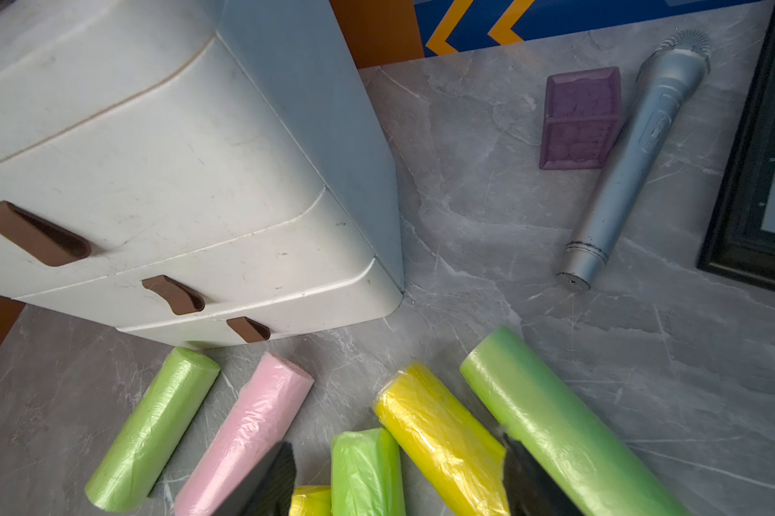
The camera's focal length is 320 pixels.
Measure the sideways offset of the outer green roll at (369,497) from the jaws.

1.9 centimeters to the left

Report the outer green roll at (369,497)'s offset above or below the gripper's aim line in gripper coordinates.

12.7 centimeters down

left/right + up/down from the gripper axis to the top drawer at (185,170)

9.2 centimeters to the left / 6.5 centimeters up

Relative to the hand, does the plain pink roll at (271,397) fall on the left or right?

Left

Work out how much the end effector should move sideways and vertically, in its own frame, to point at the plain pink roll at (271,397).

10.4 centimeters to the left / 11.1 centimeters down

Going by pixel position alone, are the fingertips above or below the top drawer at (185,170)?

Below

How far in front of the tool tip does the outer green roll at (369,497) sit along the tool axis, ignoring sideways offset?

6.4 centimeters

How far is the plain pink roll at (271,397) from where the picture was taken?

26.1 centimeters

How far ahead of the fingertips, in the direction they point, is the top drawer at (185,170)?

7.9 centimeters

